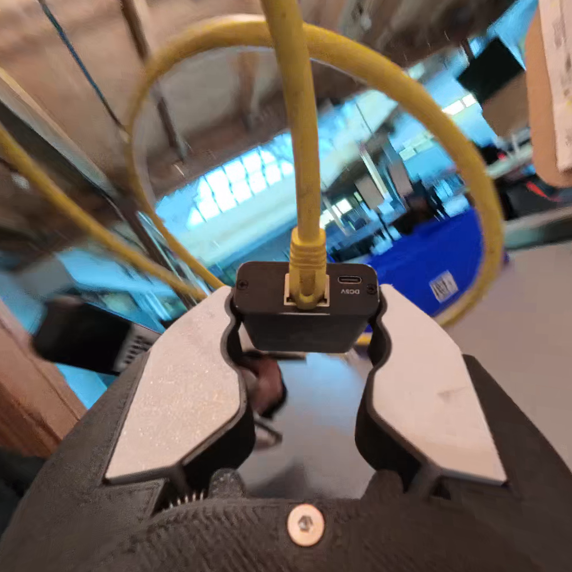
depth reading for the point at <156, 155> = 5.23m.
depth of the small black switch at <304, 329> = 0.12m.
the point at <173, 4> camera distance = 3.17m.
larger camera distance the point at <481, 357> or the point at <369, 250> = The point at <369, 250>.
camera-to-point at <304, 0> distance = 4.00m.
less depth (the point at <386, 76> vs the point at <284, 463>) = The point at <386, 76>.
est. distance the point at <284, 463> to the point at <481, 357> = 0.24m.
